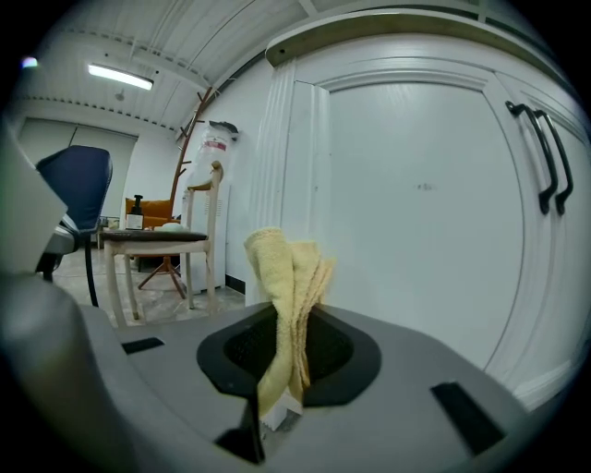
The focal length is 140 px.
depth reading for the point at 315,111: 127 mm
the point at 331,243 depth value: 121 mm
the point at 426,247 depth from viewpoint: 85 mm
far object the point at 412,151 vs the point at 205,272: the point at 205,272
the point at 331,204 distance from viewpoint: 122 mm
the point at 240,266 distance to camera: 926 mm
